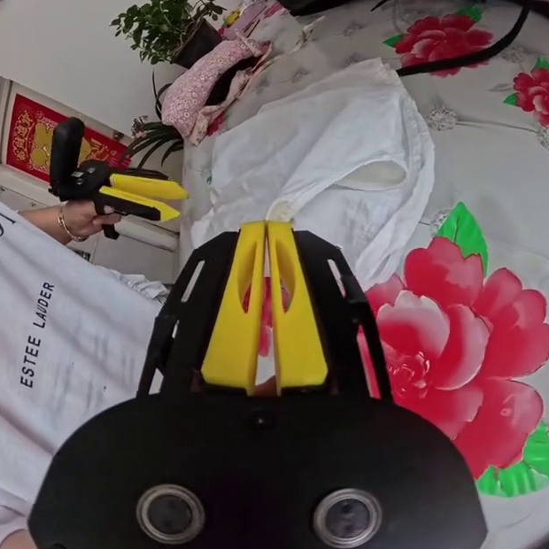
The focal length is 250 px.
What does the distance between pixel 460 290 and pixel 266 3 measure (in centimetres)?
141.2

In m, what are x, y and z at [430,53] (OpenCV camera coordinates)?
(0.247, -0.307, 0.230)

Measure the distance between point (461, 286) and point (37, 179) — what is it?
307.5cm

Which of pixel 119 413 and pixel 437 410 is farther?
pixel 437 410

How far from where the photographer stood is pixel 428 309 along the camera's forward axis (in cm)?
21.2

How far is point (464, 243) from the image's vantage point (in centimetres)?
19.8

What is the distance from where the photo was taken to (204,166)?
597mm

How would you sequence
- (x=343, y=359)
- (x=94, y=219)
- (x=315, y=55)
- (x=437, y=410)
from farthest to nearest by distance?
(x=315, y=55) > (x=94, y=219) > (x=437, y=410) > (x=343, y=359)

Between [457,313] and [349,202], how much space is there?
0.158 meters

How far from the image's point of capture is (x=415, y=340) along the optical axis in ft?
0.699

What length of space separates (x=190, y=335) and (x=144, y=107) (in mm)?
1961

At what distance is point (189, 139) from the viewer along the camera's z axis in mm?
662

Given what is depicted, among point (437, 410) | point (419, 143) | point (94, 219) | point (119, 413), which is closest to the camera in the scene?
point (119, 413)

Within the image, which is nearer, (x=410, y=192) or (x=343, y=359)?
(x=343, y=359)

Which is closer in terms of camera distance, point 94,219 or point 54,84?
point 94,219

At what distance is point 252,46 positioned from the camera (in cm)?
51.3

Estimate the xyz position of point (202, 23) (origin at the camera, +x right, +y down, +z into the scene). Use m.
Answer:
(-0.288, -1.048, 0.665)

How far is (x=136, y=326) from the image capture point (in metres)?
0.321

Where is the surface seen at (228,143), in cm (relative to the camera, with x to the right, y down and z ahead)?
(-8.5, -24.1, 41.3)

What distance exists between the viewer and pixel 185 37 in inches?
26.76

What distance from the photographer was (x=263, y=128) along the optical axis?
0.351 metres

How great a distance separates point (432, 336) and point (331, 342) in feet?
0.615

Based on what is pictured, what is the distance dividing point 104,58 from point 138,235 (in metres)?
1.696
